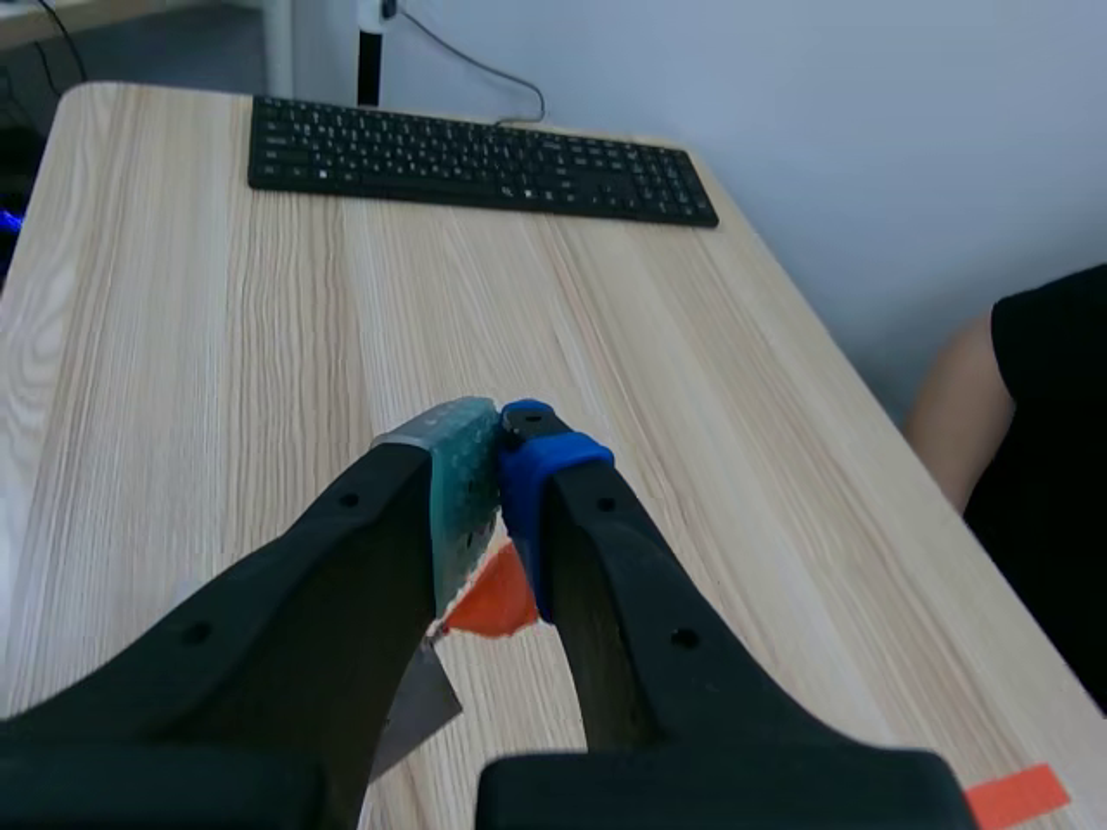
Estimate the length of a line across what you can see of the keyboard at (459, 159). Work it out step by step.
Real span ≈ 40.5 cm
Edges: (251, 142), (699, 180)
Apparent span = √((699 − 251)² + (180 − 142)²) = 450 px
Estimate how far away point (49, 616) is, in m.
0.295
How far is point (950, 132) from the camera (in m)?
0.631
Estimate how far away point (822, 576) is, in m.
0.414
